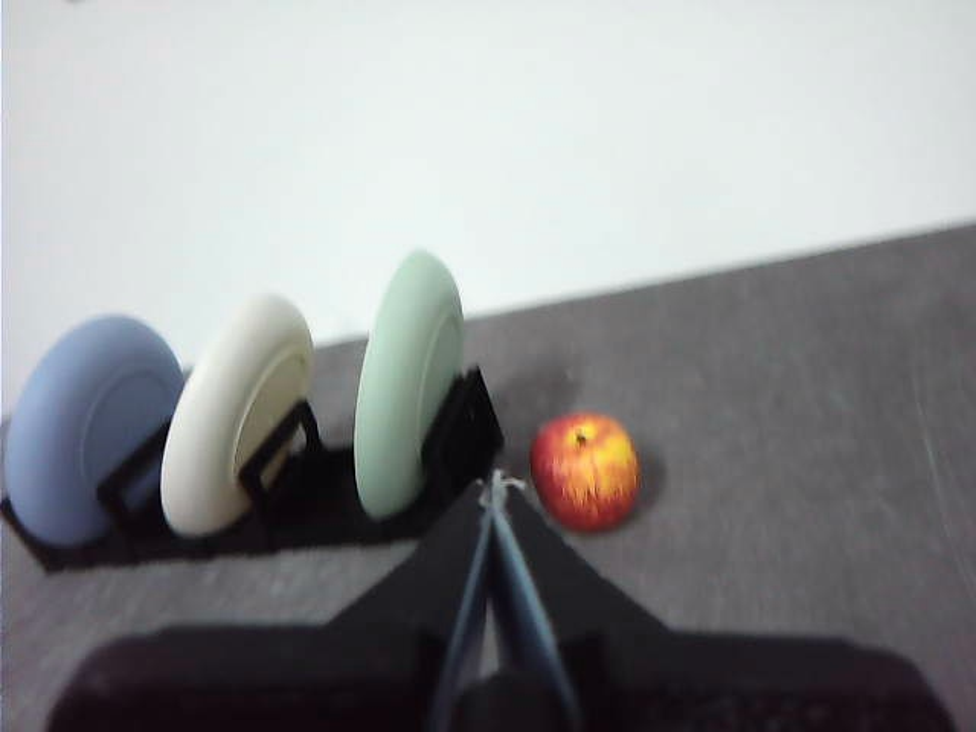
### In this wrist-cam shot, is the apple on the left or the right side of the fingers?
right

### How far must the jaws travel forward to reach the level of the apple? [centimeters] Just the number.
25.7

